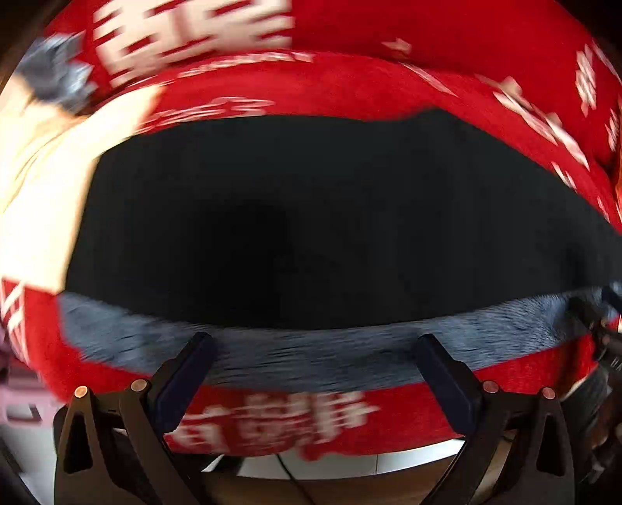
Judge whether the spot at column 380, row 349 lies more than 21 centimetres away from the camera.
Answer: No
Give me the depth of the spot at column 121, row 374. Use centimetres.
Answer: Approx. 10.7 centimetres
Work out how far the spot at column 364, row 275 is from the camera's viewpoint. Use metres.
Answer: Approx. 0.126 metres
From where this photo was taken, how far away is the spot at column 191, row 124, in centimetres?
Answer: Approx. 14.7 centimetres
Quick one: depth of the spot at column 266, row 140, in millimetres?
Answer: Approx. 150 millimetres
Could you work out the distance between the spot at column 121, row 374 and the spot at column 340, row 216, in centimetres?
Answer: Approx. 17.4 centimetres
